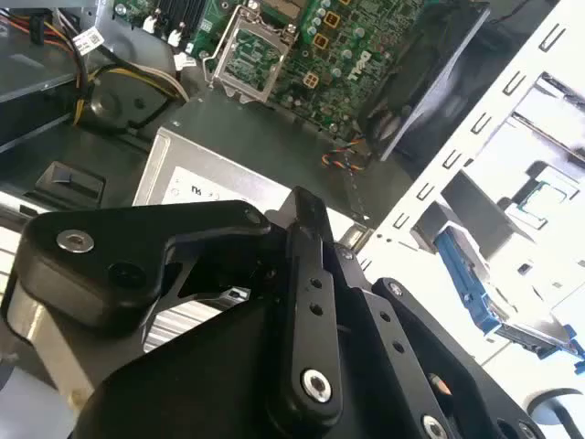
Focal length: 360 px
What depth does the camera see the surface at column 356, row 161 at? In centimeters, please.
30.0
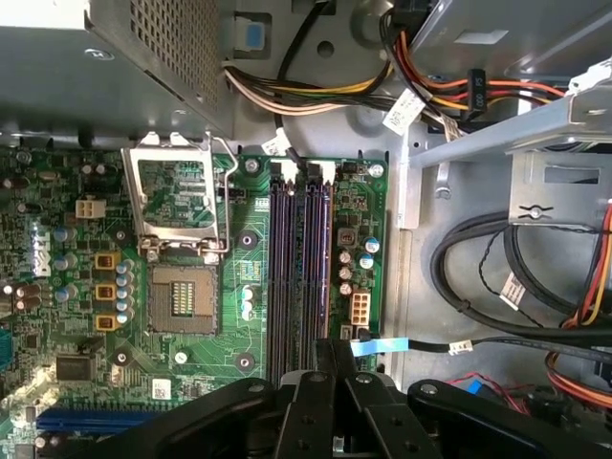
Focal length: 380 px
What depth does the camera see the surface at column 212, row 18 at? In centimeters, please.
17.4
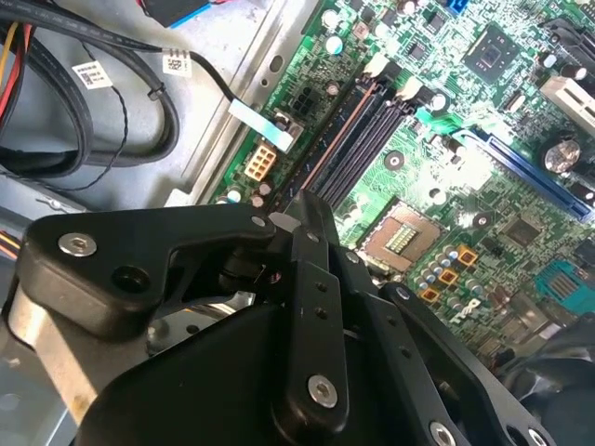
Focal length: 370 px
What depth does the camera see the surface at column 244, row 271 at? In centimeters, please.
10.9
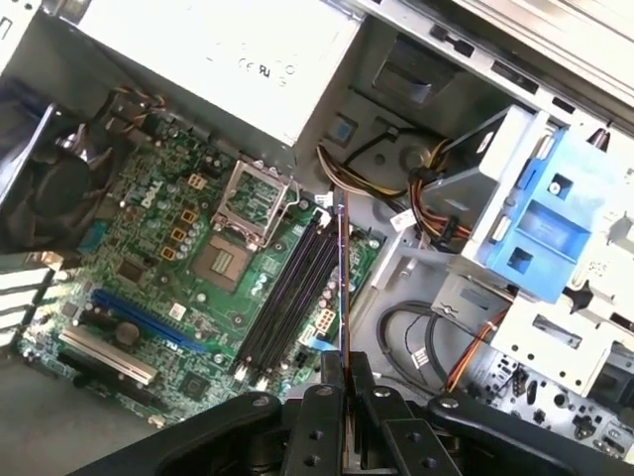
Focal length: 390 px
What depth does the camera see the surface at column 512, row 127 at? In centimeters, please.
20.9
